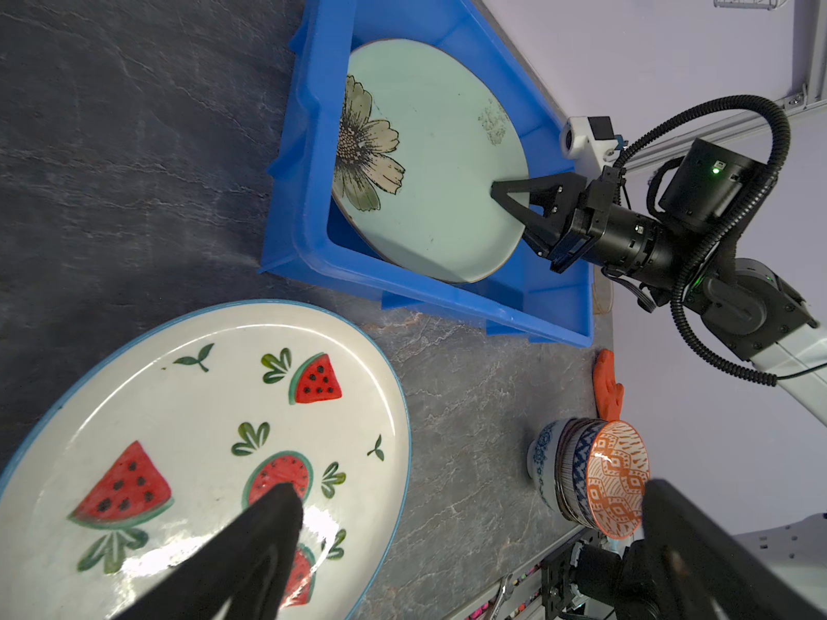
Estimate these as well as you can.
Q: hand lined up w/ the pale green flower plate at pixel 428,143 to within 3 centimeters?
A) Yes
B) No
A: B)
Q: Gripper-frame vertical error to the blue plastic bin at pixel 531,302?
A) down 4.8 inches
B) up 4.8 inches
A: A)
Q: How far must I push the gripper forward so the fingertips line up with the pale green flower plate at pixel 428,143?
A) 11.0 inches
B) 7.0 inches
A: A)
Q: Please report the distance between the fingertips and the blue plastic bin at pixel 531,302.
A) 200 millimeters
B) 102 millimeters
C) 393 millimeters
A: C)
